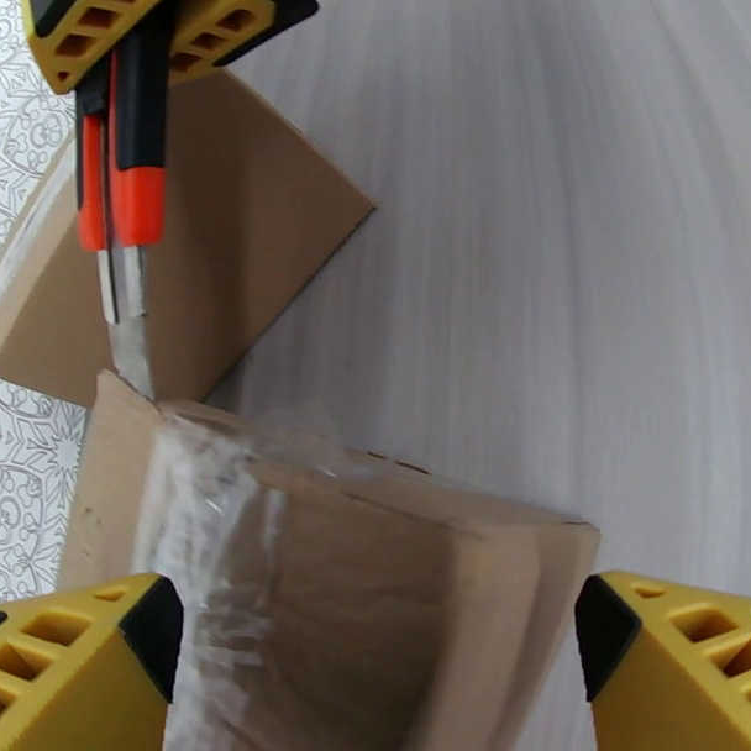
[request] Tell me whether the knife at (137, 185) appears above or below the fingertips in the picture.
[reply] above
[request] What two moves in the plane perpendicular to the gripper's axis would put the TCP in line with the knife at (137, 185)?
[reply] 2.3 inches to the left; 2.8 inches up
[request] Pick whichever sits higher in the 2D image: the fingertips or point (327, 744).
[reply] the fingertips
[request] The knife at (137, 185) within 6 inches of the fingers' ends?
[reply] yes
